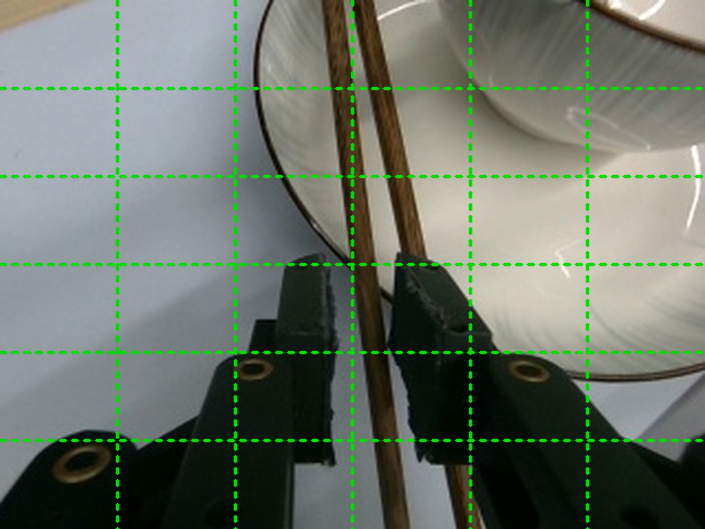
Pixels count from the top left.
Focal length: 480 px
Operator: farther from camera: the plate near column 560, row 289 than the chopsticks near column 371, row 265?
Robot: Yes
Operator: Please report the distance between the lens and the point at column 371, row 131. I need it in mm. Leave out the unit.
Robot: 165
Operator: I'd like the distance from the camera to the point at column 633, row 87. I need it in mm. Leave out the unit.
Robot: 112
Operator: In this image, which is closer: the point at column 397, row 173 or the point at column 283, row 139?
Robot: point at column 397, row 173
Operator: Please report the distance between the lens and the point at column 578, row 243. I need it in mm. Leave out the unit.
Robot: 162
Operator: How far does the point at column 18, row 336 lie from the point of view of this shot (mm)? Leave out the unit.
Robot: 131
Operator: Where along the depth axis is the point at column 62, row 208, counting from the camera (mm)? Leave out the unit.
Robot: 146
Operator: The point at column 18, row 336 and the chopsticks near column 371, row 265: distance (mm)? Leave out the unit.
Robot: 106
